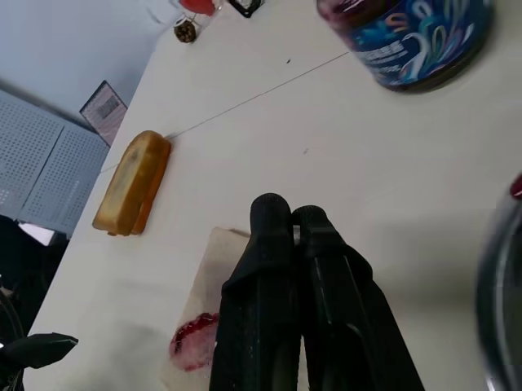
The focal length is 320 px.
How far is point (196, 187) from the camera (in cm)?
32.0
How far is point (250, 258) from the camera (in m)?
0.069
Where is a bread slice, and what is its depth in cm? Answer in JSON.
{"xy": [124, 211], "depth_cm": 37.3}
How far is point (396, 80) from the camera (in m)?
0.165
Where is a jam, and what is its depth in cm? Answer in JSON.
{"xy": [413, 44], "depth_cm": 14.2}
